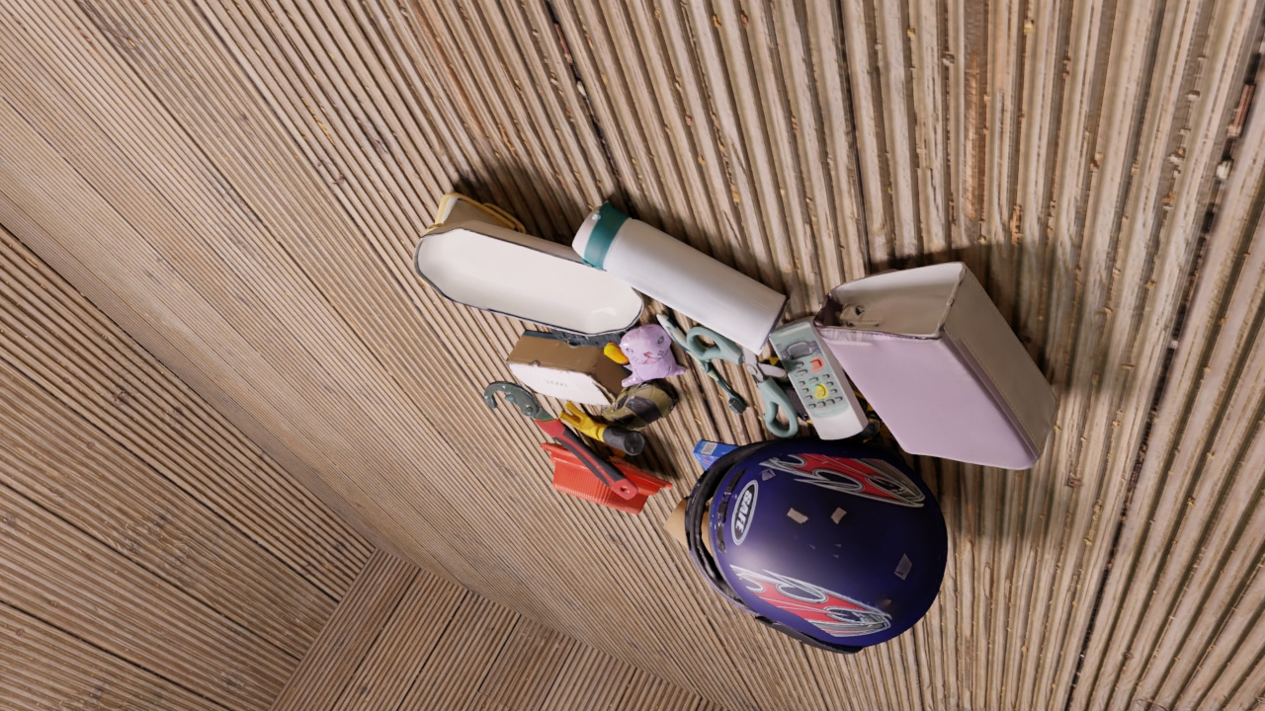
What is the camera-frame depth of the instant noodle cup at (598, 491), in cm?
145.7
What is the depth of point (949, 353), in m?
0.770
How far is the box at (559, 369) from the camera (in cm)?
125.4
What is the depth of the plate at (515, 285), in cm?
103.7
